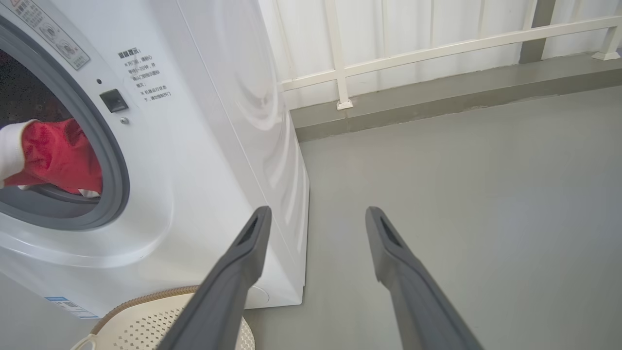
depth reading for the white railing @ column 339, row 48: 91.0 centimetres
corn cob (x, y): Not visible
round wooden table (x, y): Not visible
